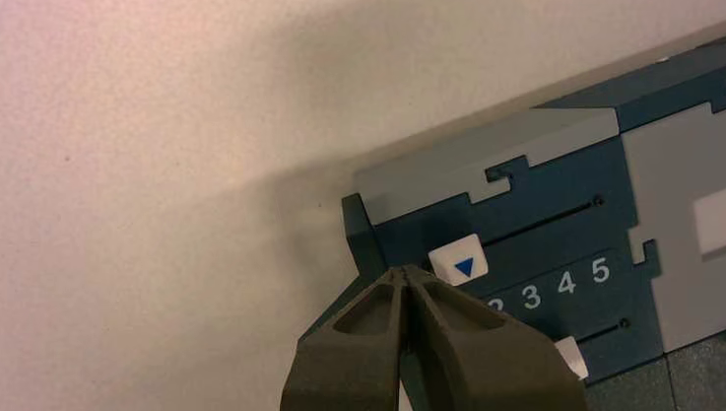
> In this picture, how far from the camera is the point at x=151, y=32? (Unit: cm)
21.8 cm or so.
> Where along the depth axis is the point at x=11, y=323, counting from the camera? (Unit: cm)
Depth: 24.3 cm.
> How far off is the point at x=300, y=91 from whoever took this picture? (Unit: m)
Maybe 0.229 m.
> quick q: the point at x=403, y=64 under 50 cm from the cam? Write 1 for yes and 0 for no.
1
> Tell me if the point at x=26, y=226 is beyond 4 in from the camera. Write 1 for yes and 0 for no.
1
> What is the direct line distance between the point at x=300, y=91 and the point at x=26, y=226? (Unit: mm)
They're about 165 mm apart.
